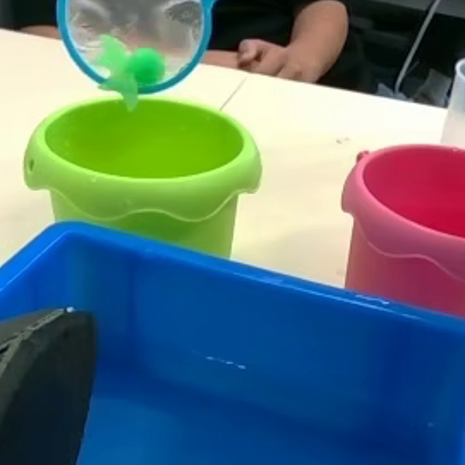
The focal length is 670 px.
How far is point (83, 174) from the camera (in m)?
0.294
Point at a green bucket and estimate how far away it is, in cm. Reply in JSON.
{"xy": [139, 162], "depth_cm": 37.2}
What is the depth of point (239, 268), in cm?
26.8
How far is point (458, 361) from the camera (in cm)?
25.1
